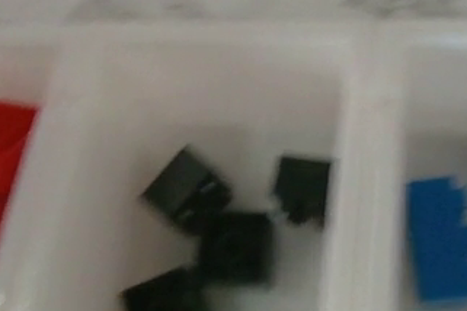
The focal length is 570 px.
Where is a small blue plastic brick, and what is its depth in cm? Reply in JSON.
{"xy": [450, 276], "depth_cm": 21.9}
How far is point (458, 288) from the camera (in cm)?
21.8
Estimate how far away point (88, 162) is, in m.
0.226
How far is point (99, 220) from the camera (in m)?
0.236
